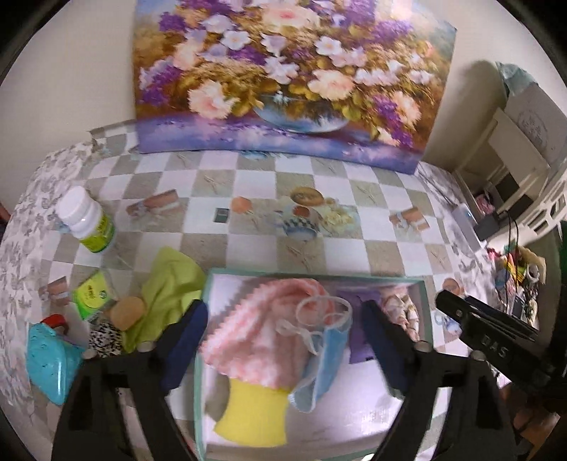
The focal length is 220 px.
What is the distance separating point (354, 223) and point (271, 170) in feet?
0.537

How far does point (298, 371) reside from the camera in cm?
18.1

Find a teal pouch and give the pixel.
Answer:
[48,358]

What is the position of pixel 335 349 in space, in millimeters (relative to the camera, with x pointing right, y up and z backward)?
(45, -89, -164)

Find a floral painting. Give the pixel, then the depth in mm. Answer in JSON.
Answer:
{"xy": [291, 71], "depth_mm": 270}

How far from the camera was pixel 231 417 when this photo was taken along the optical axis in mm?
159

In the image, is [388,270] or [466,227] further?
[466,227]

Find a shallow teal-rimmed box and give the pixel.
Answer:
(312, 276)

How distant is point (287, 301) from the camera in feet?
0.720

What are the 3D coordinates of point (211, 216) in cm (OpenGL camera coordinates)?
(-10.2, 3.8, -29.9)

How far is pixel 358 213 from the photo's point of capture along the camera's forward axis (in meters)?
0.337

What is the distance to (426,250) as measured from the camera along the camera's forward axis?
1.076 ft

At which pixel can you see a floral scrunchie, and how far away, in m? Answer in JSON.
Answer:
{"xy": [400, 309], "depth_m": 0.242}

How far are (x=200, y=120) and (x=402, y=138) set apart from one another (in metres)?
0.390

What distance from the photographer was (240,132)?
0.343m

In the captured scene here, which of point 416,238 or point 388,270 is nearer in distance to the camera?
point 388,270

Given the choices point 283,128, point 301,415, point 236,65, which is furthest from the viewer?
point 283,128

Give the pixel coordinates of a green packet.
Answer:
[93,293]

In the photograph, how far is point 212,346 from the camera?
198 millimetres

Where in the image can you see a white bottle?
(87, 222)

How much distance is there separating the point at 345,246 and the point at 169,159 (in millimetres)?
342

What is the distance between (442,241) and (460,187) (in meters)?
0.285

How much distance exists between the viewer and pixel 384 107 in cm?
31.3
